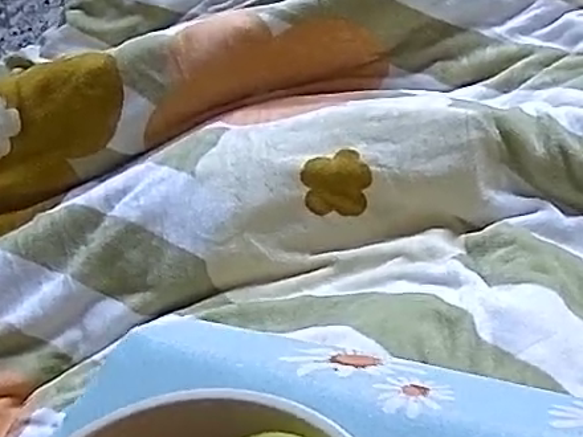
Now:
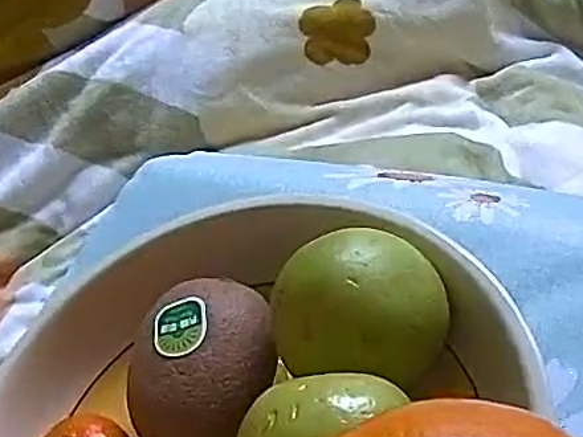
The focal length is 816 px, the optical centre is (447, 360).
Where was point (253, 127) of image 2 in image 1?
[255, 272]
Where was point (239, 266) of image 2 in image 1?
out of view
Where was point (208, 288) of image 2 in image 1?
out of view
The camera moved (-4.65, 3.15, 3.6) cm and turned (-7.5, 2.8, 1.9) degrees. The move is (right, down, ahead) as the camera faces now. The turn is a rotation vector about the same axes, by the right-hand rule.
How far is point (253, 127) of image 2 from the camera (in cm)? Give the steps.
Match in image 1: (255, 272)
Lens distortion: too large to triangulate
Depth by eye ≈ 64.4 cm
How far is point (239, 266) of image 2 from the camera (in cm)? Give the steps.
Match in image 1: out of view, so can't triangulate
Depth by eye ≈ 28.6 cm
